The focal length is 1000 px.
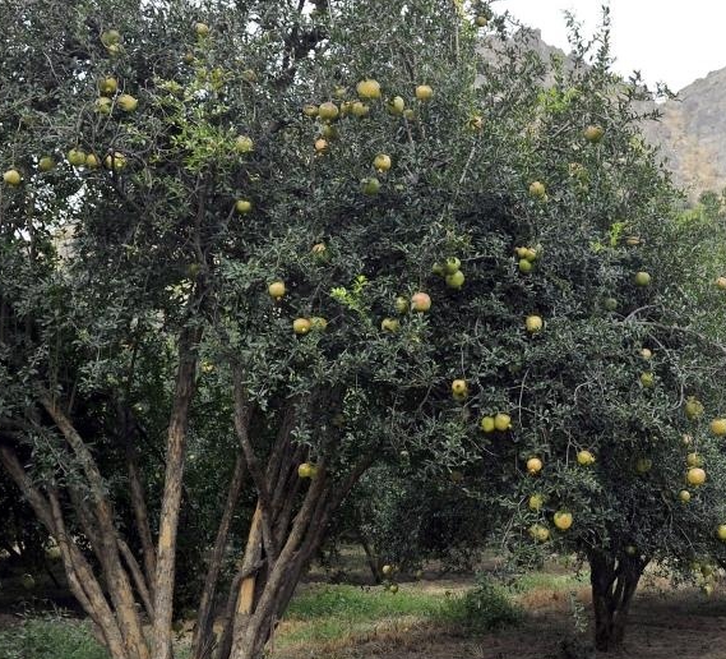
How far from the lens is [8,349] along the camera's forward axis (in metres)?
6.80

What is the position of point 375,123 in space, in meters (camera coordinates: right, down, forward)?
(0.08, -1.32, 6.49)

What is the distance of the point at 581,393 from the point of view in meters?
6.20

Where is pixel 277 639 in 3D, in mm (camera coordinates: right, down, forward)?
(-1105, 3996, 12752)

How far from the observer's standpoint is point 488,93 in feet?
23.2

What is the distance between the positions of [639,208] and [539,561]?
2583 mm

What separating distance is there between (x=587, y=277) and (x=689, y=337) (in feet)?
2.75

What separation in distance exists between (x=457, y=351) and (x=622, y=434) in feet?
3.85

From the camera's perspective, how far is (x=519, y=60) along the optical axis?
7659 millimetres

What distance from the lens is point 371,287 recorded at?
6228mm

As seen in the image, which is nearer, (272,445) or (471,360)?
(471,360)

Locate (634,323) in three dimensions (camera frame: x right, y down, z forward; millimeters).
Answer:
(1740, -36, 6402)

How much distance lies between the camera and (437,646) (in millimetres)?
12483

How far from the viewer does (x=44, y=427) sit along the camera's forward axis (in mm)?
7227

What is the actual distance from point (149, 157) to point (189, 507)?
4.77 meters

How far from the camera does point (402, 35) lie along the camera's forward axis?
21.5 feet

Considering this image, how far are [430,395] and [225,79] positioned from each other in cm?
245

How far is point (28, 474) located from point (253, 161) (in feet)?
9.17

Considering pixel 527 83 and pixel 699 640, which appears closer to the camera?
pixel 527 83

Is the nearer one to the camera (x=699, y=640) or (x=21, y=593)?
(x=699, y=640)

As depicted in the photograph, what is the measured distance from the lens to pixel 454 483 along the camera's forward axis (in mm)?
6712

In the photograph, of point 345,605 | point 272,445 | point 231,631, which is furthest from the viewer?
point 345,605

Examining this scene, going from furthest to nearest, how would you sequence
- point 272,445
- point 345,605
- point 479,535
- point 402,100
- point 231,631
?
point 345,605 → point 479,535 → point 272,445 → point 231,631 → point 402,100
